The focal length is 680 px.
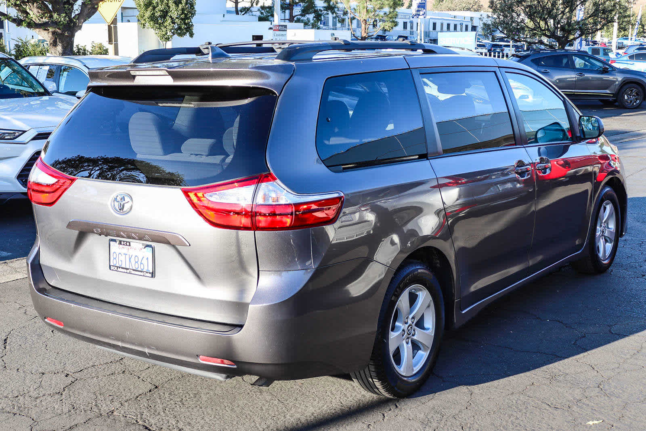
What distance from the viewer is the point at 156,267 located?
3043mm

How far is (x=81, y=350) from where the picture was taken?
13.8 ft

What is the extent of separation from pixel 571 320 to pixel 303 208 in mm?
2736

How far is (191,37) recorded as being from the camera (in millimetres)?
48406

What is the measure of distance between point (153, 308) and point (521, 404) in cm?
196

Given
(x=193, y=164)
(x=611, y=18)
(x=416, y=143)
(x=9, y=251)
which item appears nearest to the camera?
(x=193, y=164)

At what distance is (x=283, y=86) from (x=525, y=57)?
2198 centimetres

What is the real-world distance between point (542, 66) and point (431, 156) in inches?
815

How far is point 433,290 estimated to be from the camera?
368 cm

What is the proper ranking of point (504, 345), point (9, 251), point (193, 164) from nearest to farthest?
point (193, 164)
point (504, 345)
point (9, 251)

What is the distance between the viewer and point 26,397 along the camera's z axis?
3.60m

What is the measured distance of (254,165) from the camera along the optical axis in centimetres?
287

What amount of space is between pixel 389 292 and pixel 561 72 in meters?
21.1

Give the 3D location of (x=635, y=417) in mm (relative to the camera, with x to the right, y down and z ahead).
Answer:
(1588, 1025, 3457)

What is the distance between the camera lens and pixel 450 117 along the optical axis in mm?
3945

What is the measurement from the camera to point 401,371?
3.56m

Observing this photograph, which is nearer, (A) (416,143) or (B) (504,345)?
(A) (416,143)

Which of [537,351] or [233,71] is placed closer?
[233,71]

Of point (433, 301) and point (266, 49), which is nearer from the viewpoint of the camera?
point (433, 301)

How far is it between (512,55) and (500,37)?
93.0 ft

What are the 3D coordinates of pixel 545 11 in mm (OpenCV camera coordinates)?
(10912, -9992, 33312)

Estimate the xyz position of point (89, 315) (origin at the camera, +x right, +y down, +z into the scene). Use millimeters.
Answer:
(-1098, 469, 3195)

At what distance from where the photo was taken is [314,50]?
3.46 meters
